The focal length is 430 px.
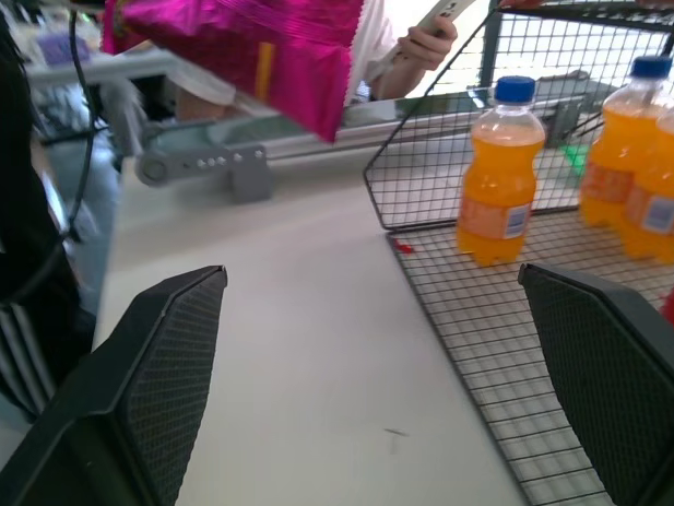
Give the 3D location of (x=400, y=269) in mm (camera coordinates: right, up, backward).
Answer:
(56, -15, -385)

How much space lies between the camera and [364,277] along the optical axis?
379 millimetres

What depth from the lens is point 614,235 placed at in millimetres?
414

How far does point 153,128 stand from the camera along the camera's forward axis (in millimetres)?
521

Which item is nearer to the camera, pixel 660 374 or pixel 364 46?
pixel 660 374

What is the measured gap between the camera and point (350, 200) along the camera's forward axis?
500mm

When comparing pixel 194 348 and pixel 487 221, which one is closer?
pixel 194 348

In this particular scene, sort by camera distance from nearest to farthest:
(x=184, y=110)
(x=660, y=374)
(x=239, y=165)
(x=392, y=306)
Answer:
(x=660, y=374)
(x=392, y=306)
(x=239, y=165)
(x=184, y=110)

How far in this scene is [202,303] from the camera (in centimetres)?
8.5

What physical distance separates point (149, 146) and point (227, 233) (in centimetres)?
13.4

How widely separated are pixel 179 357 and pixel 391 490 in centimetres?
19.5

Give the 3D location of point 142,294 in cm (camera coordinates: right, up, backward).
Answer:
(-3.6, -0.8, -7.9)

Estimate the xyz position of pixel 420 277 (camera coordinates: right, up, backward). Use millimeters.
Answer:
(72, -21, -376)

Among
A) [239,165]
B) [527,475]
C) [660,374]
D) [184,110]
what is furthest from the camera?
[184,110]

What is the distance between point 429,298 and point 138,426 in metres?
0.308

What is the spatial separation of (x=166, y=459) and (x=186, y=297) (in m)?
0.027

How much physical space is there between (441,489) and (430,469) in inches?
0.44

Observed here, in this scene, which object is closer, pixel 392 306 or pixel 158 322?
pixel 158 322

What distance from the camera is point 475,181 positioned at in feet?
1.209

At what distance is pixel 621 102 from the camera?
1.290 feet

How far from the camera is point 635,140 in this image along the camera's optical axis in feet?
1.267

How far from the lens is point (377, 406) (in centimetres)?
26.9

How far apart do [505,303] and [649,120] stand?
8.33 inches
